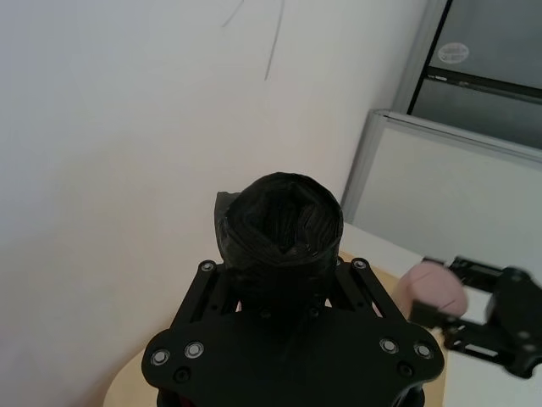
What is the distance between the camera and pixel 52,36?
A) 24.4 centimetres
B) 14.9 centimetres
B
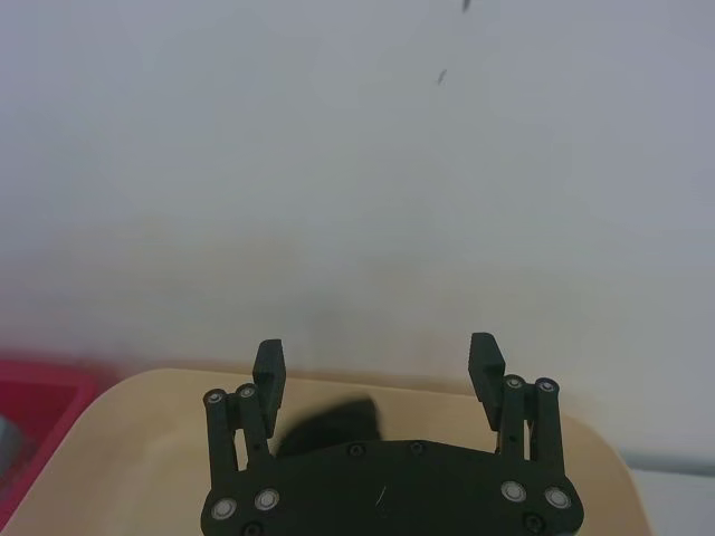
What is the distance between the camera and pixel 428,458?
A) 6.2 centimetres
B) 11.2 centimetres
B
